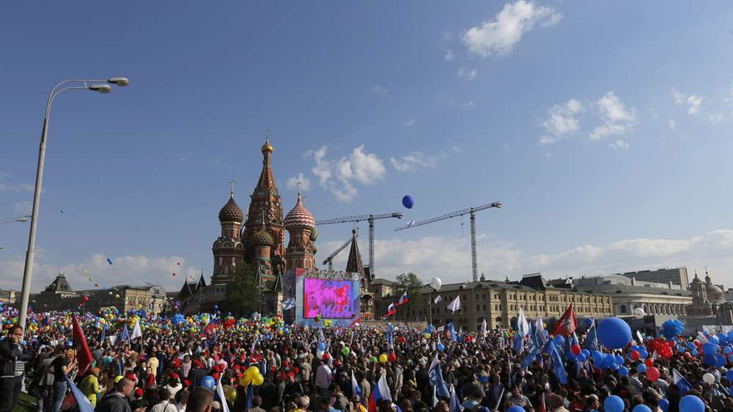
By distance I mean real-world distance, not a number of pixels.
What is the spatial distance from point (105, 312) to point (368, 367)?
28492mm

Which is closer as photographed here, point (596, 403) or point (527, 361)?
point (596, 403)

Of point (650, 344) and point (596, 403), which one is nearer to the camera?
point (596, 403)

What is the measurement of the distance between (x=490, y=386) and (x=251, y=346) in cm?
1356

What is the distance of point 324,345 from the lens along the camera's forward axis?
22297 millimetres

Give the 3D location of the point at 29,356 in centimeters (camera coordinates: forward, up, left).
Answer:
(859, -246, 551)

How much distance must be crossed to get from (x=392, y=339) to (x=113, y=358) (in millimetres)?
14379

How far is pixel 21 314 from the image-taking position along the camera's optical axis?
442 inches

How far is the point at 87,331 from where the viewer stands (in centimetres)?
3133

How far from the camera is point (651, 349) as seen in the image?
1975cm

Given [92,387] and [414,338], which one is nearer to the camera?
[92,387]

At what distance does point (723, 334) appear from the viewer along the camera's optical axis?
22859mm

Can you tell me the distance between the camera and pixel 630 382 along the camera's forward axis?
11.3 meters

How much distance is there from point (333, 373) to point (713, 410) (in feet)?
29.5

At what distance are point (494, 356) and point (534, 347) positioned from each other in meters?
3.36

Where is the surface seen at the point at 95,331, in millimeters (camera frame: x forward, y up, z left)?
(32406, -7743, 16734)

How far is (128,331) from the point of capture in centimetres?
2345

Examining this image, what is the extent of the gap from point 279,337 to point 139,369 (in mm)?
22322

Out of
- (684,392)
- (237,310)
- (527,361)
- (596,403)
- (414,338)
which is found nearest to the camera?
(596,403)

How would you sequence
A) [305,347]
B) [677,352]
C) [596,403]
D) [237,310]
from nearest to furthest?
1. [596,403]
2. [677,352]
3. [305,347]
4. [237,310]

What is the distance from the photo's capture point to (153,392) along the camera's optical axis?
304 inches

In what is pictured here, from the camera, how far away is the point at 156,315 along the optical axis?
52625mm

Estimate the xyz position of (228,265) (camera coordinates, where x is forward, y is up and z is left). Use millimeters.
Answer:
(79500, -9078, 20892)
